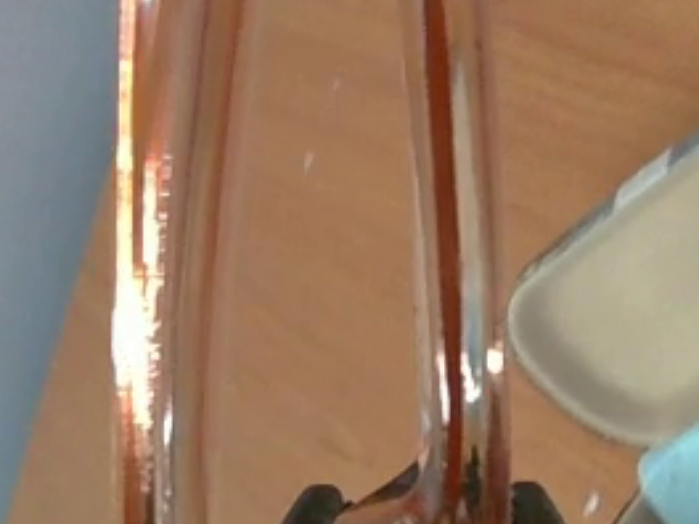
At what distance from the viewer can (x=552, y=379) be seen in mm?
267

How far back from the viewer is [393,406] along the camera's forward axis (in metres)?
0.369

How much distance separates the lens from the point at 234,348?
0.471 metres

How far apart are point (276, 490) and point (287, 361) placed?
0.051 meters

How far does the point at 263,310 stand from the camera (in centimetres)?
45.4

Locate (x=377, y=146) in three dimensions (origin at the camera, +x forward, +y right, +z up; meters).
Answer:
(0.403, 0.011, 0.045)

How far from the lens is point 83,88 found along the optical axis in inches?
27.03

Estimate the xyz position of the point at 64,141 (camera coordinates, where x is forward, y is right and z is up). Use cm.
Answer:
(69.2, -18.7, 8.0)

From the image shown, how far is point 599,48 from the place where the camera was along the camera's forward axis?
0.313 metres

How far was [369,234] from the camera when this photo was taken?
39.8cm

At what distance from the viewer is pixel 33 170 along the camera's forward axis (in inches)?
27.08

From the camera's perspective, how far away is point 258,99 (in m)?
0.492

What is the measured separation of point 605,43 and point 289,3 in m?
0.209

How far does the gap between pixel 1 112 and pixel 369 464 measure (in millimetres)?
407

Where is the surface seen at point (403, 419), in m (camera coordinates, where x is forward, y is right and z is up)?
(0.362, 0.019, -0.054)

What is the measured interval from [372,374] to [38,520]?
1.074 ft
